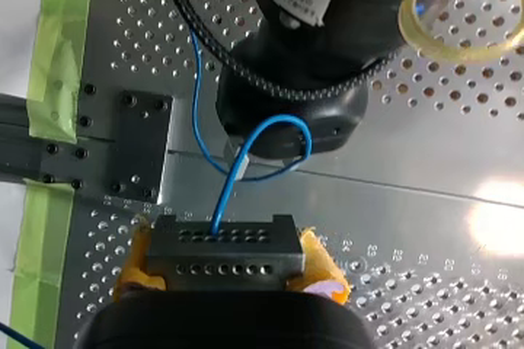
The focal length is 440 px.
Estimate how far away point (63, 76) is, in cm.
41.0
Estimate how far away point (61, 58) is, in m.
0.410
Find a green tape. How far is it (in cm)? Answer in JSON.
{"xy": [48, 199], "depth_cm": 42.2}
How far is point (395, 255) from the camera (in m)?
0.362
